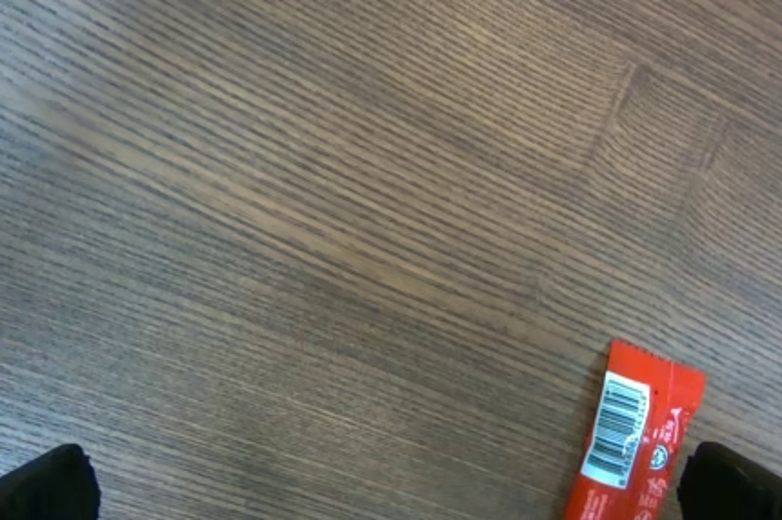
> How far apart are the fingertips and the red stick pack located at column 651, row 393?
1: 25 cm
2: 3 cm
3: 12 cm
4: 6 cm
3
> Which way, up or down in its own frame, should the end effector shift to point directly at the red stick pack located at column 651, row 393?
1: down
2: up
1
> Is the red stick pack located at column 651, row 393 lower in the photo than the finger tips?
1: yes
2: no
2
